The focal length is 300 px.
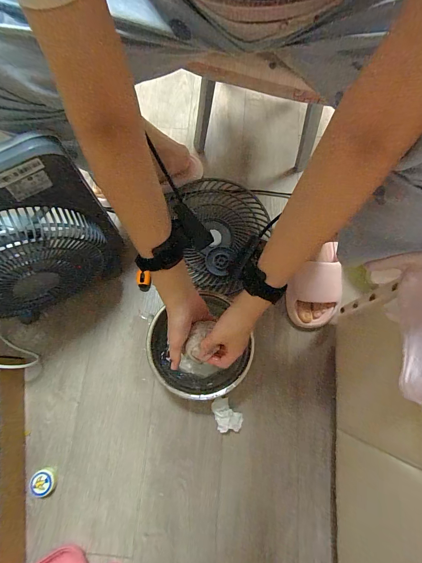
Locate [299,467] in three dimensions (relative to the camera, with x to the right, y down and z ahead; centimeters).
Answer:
(16.7, 35.1, 55.8)

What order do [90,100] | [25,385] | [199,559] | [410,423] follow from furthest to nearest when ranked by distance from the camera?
[25,385] > [199,559] > [410,423] > [90,100]

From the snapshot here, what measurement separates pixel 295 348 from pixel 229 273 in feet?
0.699

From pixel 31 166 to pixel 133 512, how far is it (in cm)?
58.8

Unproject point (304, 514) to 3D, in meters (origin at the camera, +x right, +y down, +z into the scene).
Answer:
(0.169, 0.421, 0.534)

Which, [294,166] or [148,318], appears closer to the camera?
[148,318]

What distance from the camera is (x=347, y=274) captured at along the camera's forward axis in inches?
25.09

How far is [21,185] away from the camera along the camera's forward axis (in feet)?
1.250

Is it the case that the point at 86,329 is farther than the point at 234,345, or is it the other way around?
the point at 86,329

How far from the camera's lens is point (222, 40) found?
386 millimetres

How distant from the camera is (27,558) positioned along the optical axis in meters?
0.512

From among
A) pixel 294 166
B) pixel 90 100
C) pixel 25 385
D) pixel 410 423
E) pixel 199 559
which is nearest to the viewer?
pixel 90 100

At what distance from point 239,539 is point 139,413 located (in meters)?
0.282

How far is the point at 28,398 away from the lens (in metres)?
0.587

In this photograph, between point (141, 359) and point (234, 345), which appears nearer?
point (234, 345)

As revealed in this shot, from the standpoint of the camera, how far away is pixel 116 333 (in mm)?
621

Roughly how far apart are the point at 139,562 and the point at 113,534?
0.214 feet

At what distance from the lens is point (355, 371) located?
472 mm

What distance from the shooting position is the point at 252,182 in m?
0.705

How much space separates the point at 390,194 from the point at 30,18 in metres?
0.367

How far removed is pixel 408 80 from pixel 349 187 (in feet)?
0.291

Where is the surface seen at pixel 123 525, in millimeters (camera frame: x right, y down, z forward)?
(-157, 437, 528)

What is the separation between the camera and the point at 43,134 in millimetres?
368
